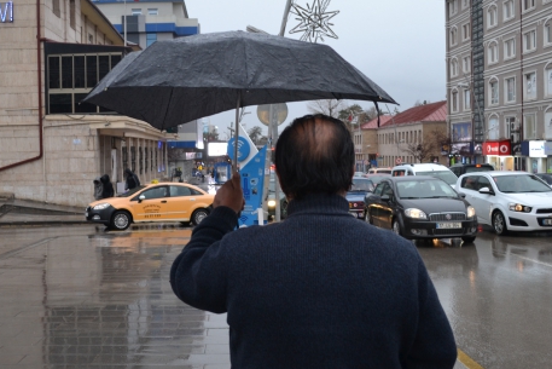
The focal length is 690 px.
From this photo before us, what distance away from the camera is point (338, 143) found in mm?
2186

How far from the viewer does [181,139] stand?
5978 centimetres

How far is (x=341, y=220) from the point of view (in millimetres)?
2041

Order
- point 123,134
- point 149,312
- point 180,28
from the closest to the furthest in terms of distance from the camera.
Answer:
point 149,312, point 123,134, point 180,28

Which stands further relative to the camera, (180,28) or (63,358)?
(180,28)

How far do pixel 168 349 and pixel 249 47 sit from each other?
157 inches

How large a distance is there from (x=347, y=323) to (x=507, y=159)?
5316 cm

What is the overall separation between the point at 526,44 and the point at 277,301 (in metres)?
53.9

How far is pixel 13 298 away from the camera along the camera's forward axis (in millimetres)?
9076

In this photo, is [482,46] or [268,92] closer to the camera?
[268,92]

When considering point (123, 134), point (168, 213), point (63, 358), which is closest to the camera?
point (63, 358)

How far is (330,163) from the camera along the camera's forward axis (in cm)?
214

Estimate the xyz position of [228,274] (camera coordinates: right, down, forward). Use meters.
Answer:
(-0.14, 0.26, 2.04)

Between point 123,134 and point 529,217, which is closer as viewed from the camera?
point 529,217

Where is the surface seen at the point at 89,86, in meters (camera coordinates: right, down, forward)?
(-7.69, -4.05, 28.21)

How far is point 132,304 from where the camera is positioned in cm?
870

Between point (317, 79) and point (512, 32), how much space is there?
53999 millimetres

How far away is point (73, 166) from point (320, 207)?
27.7 meters

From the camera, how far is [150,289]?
9.78 m

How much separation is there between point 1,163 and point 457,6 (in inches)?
1905

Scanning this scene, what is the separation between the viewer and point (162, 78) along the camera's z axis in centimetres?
331

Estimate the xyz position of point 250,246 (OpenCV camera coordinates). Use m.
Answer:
(-0.08, 0.18, 2.03)

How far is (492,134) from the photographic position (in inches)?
2246
